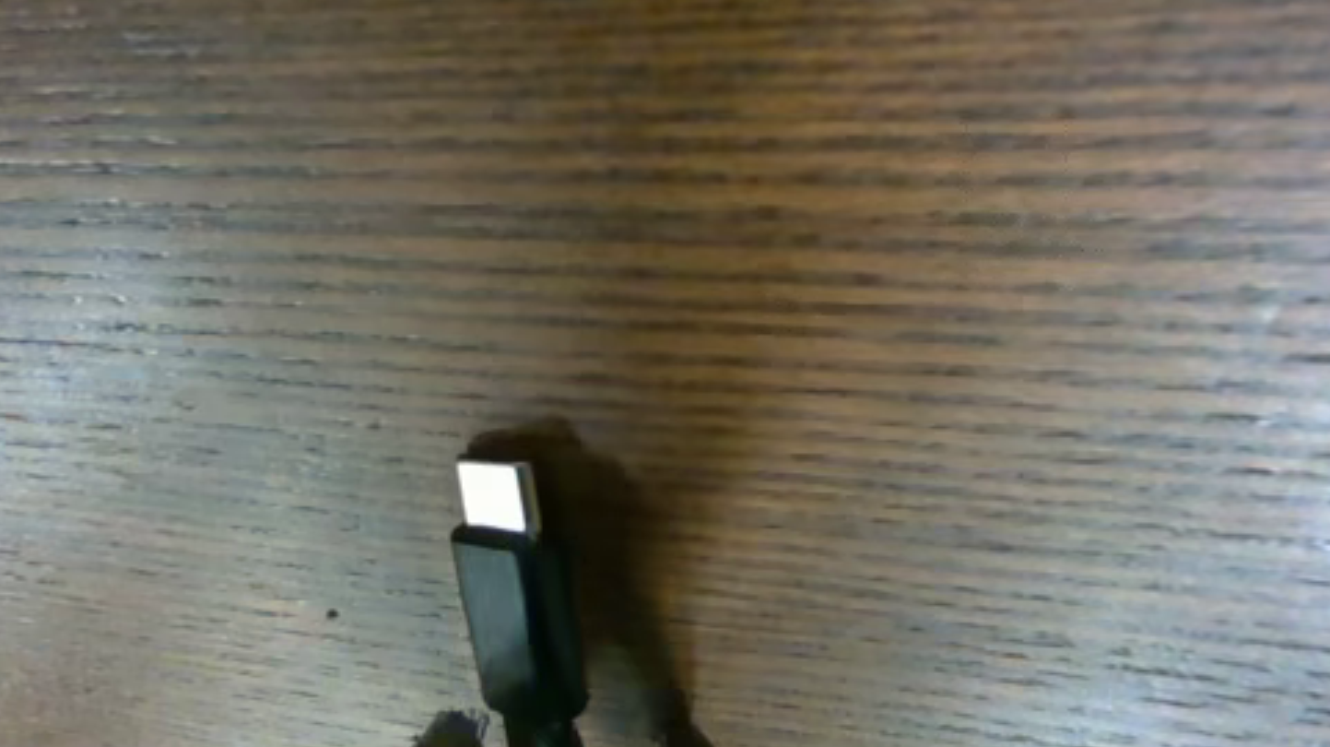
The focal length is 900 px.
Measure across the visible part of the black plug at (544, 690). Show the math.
Physical size: about 1.0 cm
Edges: (485, 702), (585, 682)
Apparent size = sqrt((585 - 485)^2 + (702 - 682)^2) = 102 px
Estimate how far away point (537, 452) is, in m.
0.080
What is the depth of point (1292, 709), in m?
0.074
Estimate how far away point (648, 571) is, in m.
0.084
